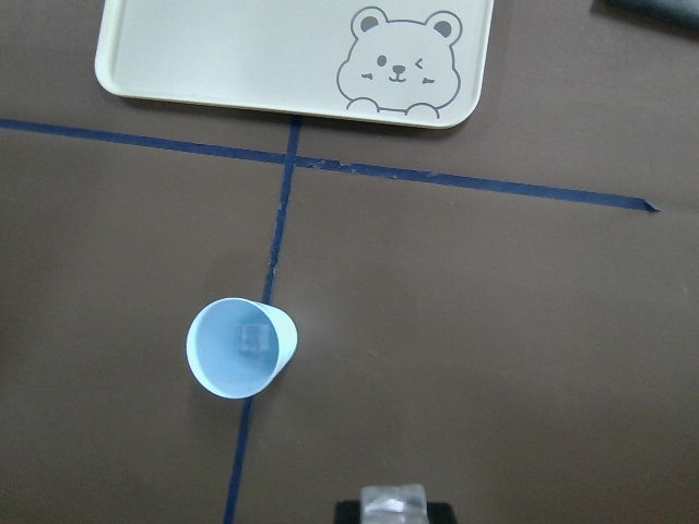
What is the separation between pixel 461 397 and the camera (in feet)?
1.426

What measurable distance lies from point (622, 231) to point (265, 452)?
365mm

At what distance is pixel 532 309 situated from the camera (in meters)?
0.429

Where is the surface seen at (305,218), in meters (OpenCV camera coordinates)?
(-0.042, -0.039, 0.469)

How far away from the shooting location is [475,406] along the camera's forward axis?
0.432m

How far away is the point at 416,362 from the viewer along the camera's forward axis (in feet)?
1.454

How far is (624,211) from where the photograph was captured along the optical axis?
420 mm

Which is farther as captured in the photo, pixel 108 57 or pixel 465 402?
pixel 108 57

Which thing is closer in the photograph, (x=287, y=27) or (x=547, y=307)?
(x=547, y=307)

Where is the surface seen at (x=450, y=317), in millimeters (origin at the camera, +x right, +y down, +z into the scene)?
(87, 50, 441)

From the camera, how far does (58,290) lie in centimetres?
51.0

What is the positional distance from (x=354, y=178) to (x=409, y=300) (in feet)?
0.400

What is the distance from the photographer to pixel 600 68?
1.410ft

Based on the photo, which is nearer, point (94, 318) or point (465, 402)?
point (465, 402)

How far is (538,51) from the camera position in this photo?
44.0 cm

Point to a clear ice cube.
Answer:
(393, 501)

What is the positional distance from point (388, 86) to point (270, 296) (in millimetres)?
221

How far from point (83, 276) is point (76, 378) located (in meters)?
0.101
